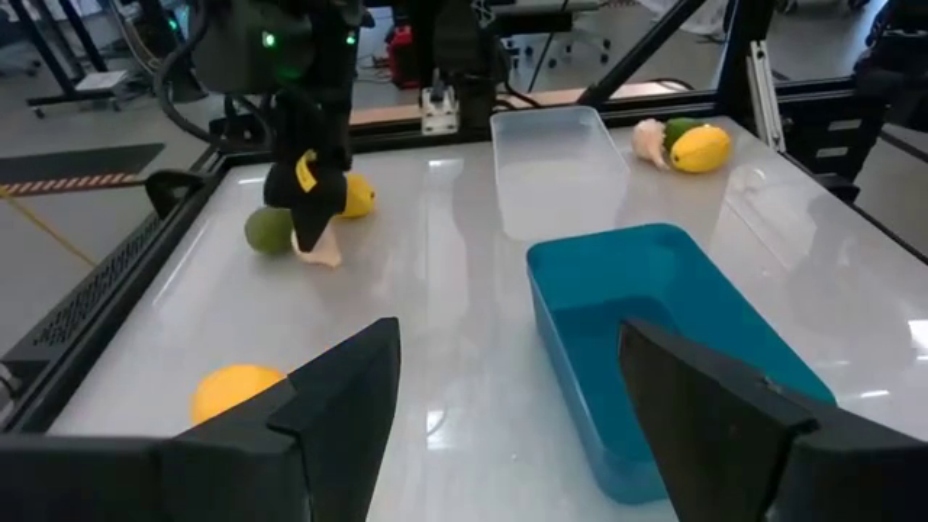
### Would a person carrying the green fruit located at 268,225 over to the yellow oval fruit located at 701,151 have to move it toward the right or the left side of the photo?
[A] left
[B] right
[B] right

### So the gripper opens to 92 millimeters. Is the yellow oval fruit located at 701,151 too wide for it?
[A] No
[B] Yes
[A] No

